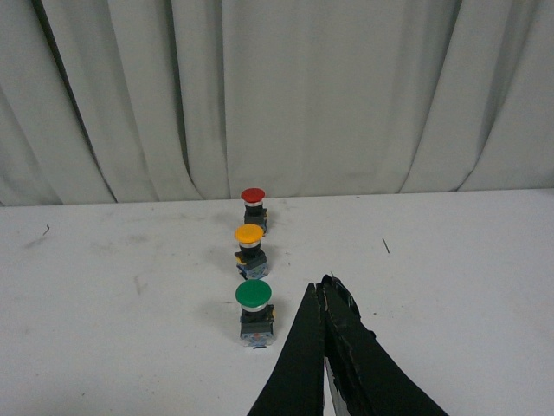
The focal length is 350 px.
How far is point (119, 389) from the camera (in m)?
0.36
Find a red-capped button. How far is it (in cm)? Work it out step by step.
Pixel: (253, 195)
Opposite edges: (241, 195), (264, 195)
Apparent size = 264 - 241 = 23 px
Physical size ≈ 3.7 cm
Depth = focal length * physical size / apparent size = 350 * 3.7 / 23 = 56.3 cm
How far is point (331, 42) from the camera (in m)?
0.51
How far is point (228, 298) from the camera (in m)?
0.46
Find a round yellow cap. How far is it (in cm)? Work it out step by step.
Pixel: (248, 233)
Opposite edges: (235, 234), (262, 234)
Apparent size = 262 - 235 = 27 px
Physical size ≈ 3.7 cm
Depth = focal length * physical size / apparent size = 350 * 3.7 / 27 = 48.0 cm
